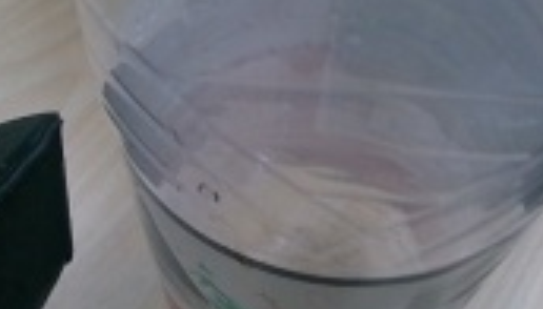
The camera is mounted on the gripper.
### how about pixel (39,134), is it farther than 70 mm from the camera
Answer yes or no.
Yes.

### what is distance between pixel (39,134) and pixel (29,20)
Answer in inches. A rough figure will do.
7

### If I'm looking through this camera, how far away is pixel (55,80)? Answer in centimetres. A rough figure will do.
24

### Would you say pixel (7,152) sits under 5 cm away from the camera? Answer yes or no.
No.

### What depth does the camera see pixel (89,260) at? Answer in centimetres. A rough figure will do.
21

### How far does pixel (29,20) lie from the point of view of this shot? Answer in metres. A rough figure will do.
0.25

